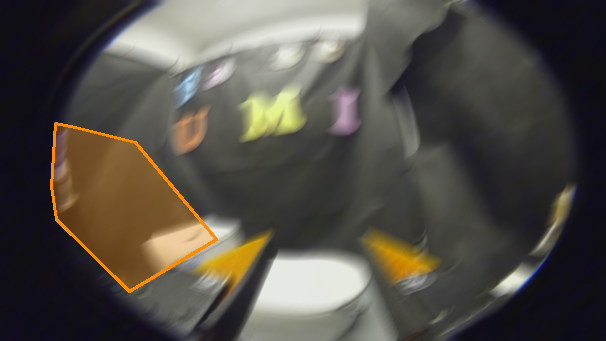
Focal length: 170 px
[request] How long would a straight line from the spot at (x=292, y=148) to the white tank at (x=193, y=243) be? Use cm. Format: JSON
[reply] {"value_cm": 85.0}
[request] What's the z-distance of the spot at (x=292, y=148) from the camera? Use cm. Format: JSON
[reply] {"value_cm": 110.5}
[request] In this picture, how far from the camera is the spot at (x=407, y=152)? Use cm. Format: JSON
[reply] {"value_cm": 89.9}
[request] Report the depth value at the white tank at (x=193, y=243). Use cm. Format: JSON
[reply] {"value_cm": 44.2}
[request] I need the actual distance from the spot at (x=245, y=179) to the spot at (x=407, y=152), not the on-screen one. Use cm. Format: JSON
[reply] {"value_cm": 106.9}
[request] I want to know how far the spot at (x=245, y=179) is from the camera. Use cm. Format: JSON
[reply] {"value_cm": 117.4}
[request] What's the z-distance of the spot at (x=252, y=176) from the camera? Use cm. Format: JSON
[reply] {"value_cm": 116.4}
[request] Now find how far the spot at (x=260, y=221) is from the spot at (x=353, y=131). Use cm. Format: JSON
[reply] {"value_cm": 95.1}
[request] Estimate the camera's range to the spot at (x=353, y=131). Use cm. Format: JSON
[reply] {"value_cm": 104.1}
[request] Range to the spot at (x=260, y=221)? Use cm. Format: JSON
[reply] {"value_cm": 118.4}
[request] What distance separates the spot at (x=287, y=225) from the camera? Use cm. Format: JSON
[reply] {"value_cm": 115.8}
